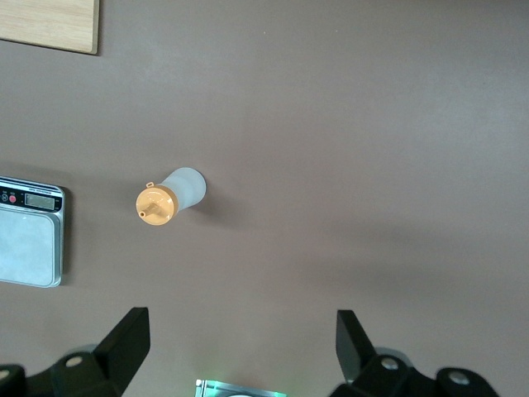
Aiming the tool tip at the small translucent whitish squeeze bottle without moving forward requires 11 cm to the left and 4 cm up.
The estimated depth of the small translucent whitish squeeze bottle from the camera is 49 cm.
